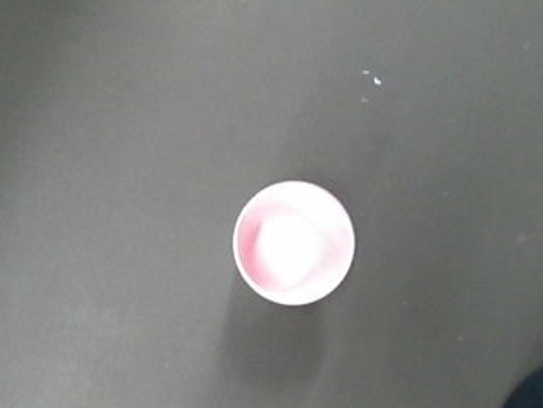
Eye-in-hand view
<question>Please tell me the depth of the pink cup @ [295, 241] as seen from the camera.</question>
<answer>41.1 centimeters.</answer>
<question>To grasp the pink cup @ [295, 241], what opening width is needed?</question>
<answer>7.6 centimeters.</answer>
